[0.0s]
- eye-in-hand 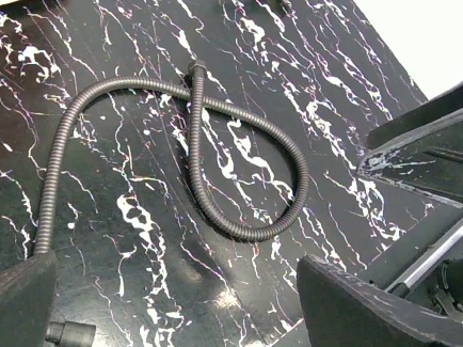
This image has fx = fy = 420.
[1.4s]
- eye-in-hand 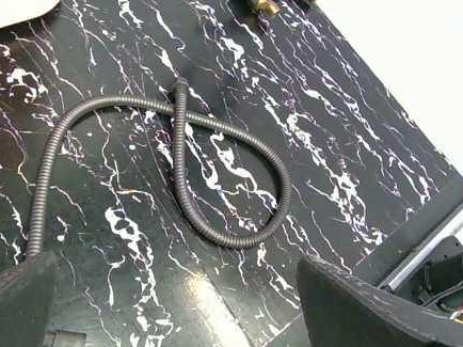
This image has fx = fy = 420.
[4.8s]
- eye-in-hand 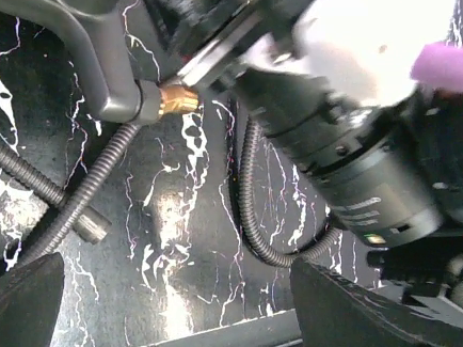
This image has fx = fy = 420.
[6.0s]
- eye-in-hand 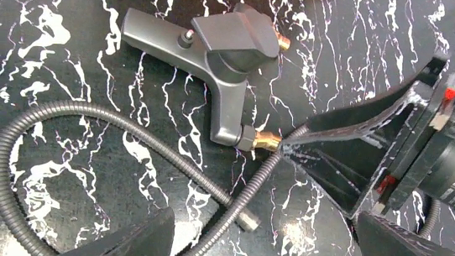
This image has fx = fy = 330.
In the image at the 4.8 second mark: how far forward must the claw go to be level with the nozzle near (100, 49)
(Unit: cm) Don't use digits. Thirteen centimetres.
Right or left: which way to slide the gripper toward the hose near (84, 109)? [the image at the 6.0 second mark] Left.
